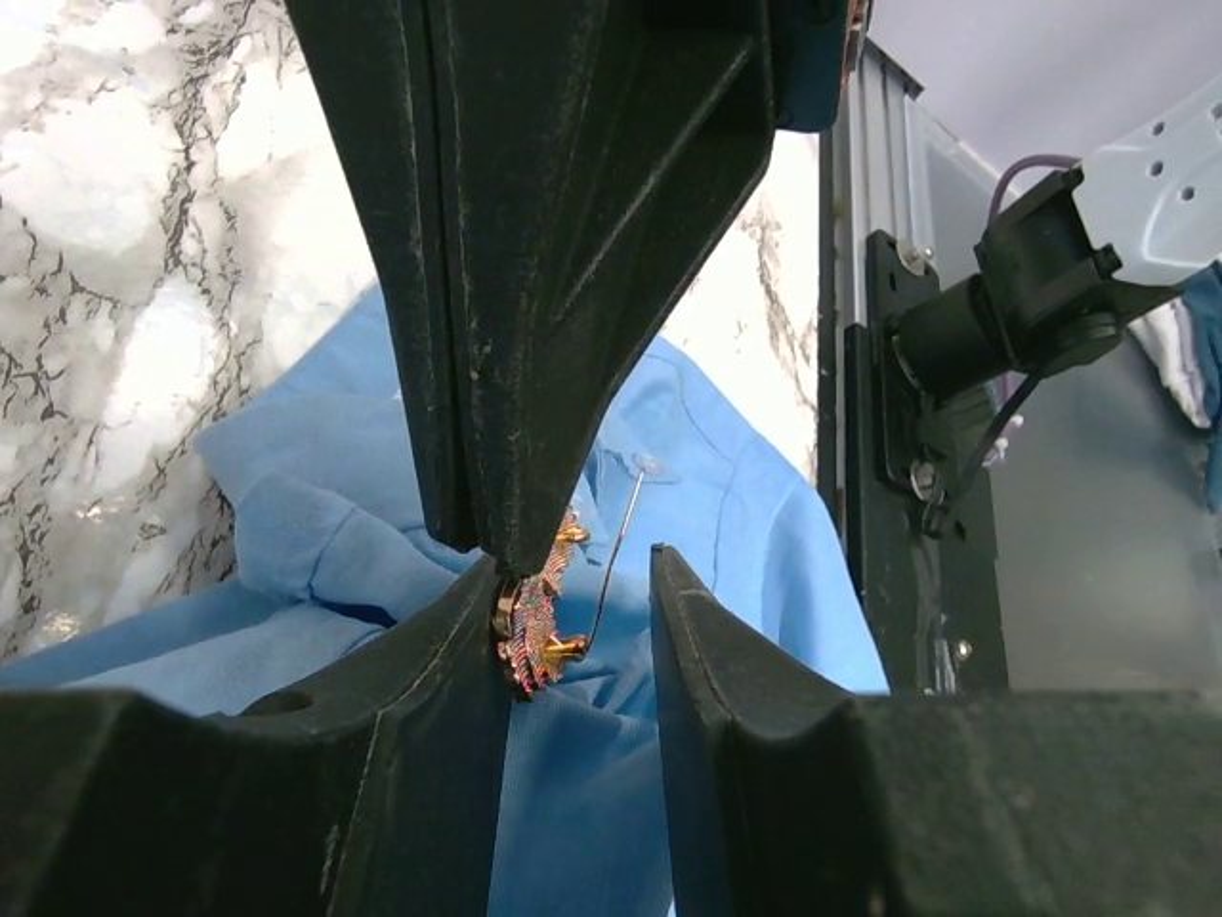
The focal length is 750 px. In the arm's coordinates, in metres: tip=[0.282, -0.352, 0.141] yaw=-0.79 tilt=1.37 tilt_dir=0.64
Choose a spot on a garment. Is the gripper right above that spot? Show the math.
Garment: pixel (337, 554)
Where the gripper would land: (392, 663)
Gap right in the image ~ -0.041 m
Gap up in the image ~ 0.003 m
Image right, in the arm's axes = (cos(yaw), sin(yaw)) = (cos(-0.79), sin(-0.79)) = (0.704, -0.710)
Image up, in the arm's axes = (-sin(yaw), cos(yaw)) = (0.710, 0.704)
Move = gap right * image right + gap up * image up = -0.041 * (0.704, -0.710) + 0.003 * (0.710, 0.704) = (-0.027, 0.031) m
Target = tip + move = (0.282, -0.352) + (-0.027, 0.031) = (0.255, -0.321) m
Distance to move = sqrt((-0.027)**2 + 0.031**2) = 0.041 m
Lined up (within 0.02 m)? 0.041 >= 0.02, so no
